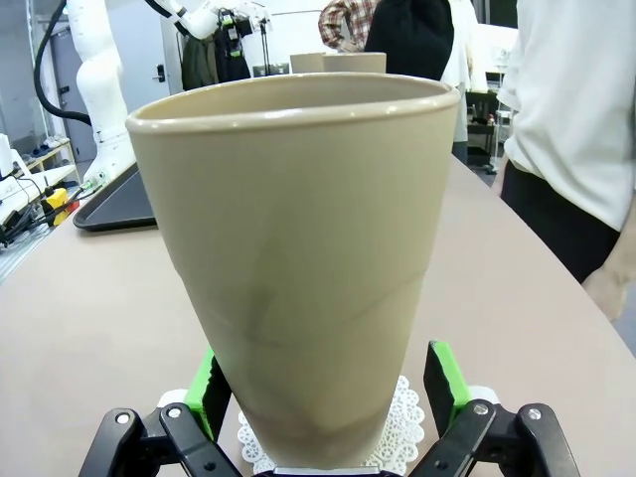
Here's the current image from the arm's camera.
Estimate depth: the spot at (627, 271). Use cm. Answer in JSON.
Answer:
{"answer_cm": 37.8}
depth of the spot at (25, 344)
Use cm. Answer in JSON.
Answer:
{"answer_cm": 22.4}
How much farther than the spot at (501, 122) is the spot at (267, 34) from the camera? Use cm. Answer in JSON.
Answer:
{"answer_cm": 78.7}
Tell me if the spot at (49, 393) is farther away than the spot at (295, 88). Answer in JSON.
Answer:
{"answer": true}
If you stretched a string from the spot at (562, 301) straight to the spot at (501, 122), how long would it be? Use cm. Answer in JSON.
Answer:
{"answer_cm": 315.3}
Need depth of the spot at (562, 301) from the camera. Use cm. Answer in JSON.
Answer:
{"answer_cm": 22.8}
